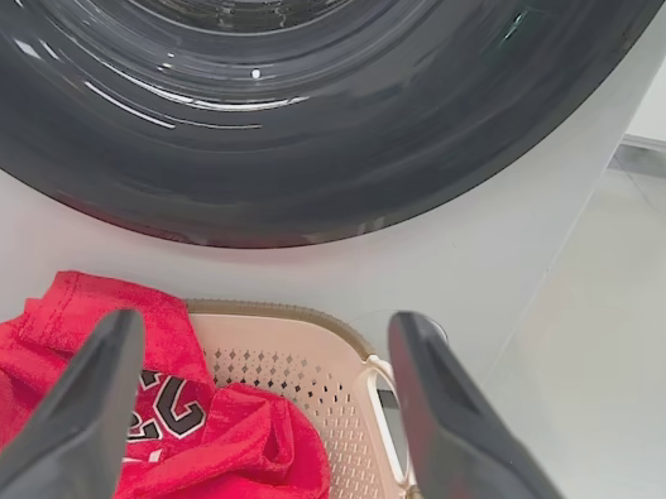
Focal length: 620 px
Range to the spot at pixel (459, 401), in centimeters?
That's 8.4 centimeters.
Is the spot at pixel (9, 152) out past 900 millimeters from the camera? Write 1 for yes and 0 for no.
0
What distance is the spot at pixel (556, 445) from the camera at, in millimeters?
About 654 millimeters.
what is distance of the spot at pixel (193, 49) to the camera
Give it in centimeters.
Estimated at 41.4 centimeters.
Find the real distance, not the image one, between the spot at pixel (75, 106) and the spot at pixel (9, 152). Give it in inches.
Just about 2.1 inches.
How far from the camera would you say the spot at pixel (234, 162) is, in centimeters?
Estimated at 40.6 centimeters.
